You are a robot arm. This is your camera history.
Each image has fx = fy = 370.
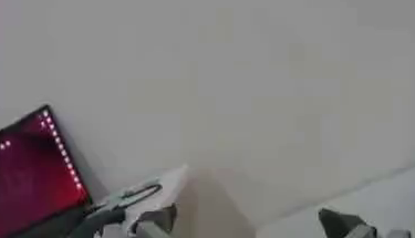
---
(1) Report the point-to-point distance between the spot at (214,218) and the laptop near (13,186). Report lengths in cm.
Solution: Close to 48.7 cm.
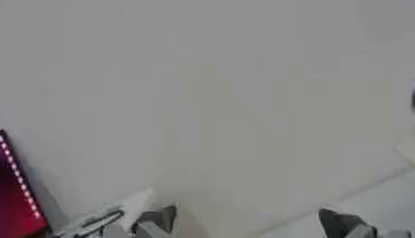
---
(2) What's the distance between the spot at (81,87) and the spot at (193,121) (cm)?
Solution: Looks like 23.8 cm.
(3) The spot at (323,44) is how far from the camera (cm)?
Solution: Looks like 65.1 cm.
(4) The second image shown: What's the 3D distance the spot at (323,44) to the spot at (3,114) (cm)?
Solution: ~67.3 cm
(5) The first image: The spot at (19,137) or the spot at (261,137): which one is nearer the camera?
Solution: The spot at (261,137).
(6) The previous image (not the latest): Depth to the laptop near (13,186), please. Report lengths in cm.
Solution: The depth is 90.0 cm.
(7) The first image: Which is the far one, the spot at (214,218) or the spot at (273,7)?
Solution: The more distant is the spot at (214,218).
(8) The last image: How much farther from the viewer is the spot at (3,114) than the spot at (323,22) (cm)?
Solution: 16.5 cm more distance.
